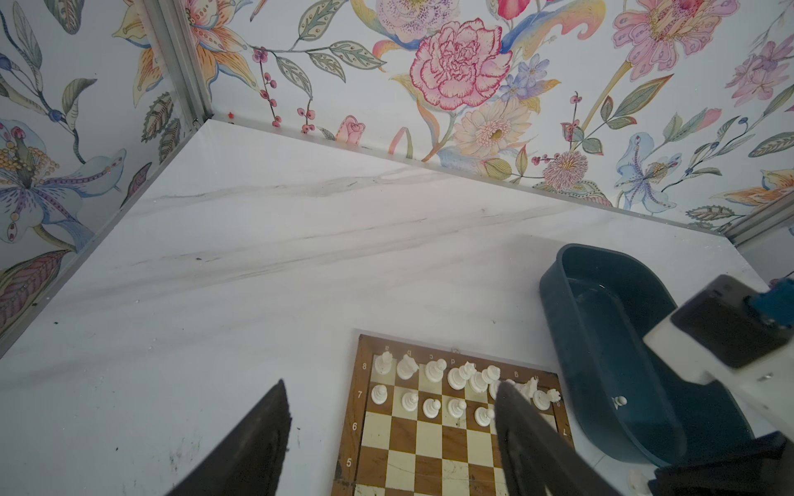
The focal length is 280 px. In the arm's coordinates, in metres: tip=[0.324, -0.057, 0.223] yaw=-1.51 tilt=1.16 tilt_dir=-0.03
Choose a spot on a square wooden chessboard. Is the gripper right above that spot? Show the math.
Square wooden chessboard: pixel (406, 453)
Spot straight below the gripper: (343, 454)
Gap right in the picture ≈ 0.057 m
Gap up in the picture ≈ 0.001 m
Picture right, in the arm's axes = (cos(yaw), sin(yaw)) = (cos(-1.51), sin(-1.51)) = (0.061, -0.998)
Picture up, in the arm's axes = (-sin(yaw), cos(yaw)) = (0.998, 0.061)
Move = gap right · picture right + gap up · picture up = 0.057 · (0.061, -0.998) + 0.001 · (0.998, 0.061) = (0.004, -0.057) m
Target = tip + move = (0.324, -0.057) + (0.004, -0.057) = (0.328, -0.114) m
Distance to move = √(0.004² + (-0.057)²) = 0.057 m
Lined up (within 0.02 m)? 0.057 ≥ 0.02, so no
